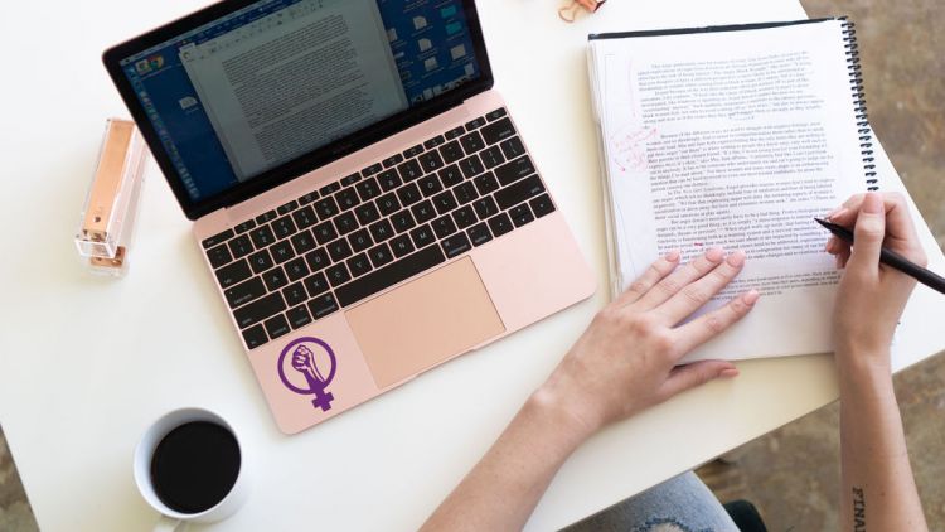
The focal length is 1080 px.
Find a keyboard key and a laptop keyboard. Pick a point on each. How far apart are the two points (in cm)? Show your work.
Keyboard key: at (389, 275), depth: about 87.2 cm
Laptop keyboard: at (376, 227), depth: about 88.0 cm
Offset across the image: about 4.1 cm
Depth offset = 88.0 - 87.2 = 0.8 cm
Straight-line distance = sqrt(offset across the image^2 + depth offset^2) = sqrt(4.1^2 + 0.8^2) = 4.2 cm
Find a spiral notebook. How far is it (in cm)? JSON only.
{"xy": [735, 161], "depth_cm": 88.2}
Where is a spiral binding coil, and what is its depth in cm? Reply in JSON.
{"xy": [859, 104], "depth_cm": 89.2}
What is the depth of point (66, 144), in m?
0.93
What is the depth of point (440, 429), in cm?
85.4
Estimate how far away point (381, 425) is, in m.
0.85
